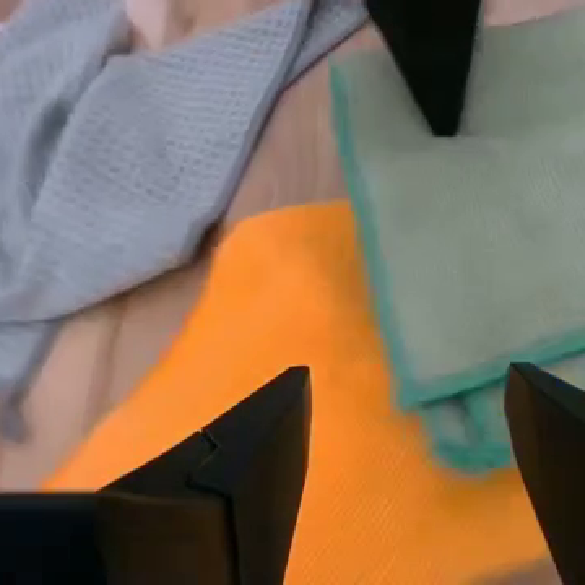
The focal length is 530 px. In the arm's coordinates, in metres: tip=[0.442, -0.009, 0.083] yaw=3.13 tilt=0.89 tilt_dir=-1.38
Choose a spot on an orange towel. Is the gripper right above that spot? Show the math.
Orange towel: at (407, 522)
Where the gripper would land: (442, 457)
Offset right in the image: about -0.014 m
Offset up in the image: about -0.018 m
Image right, in the arm's axes = (cos(yaw), sin(yaw)) = (cos(3.13), sin(3.13)) = (-1.000, 0.012)
Image up, in the arm's axes = (-sin(yaw), cos(yaw)) = (-0.012, -1.000)
Move = offset right * image right + offset up * image up = -0.014 * (-1.000, 0.012) + (-0.018) * (-0.012, -1.000) = (0.014, 0.018) m
Goal = tip + move = (0.442, -0.009) + (0.014, 0.018) = (0.456, 0.009) m
Distance to move = sqrt(0.014^2 + 0.018^2) = 0.023 m
Lined up (within 0.02 m)? 0.023 >= 0.02, so no
